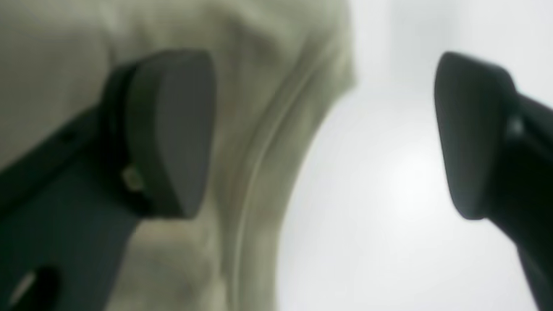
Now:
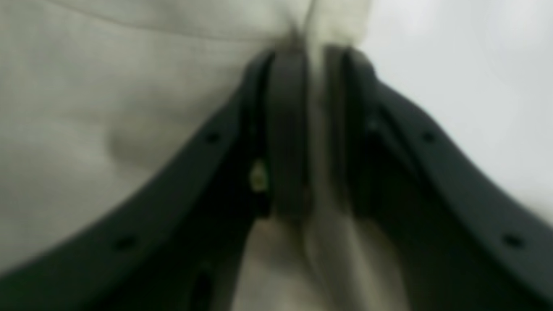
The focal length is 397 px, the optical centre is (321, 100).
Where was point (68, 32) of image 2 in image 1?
out of view
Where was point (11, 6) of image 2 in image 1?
out of view
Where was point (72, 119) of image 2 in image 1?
out of view
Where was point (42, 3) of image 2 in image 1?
out of view
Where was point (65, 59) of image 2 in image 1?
out of view
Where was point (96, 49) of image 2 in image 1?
out of view
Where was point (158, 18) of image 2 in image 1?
out of view
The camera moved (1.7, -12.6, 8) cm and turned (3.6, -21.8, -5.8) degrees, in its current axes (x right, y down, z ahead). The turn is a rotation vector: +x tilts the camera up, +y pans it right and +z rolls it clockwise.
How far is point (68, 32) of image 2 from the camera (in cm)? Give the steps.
In image 1: out of view, so can't triangulate
Depth by eye ≈ 11.7 cm
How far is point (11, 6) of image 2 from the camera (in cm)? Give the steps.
In image 1: out of view, so can't triangulate
Depth by eye ≈ 11.9 cm
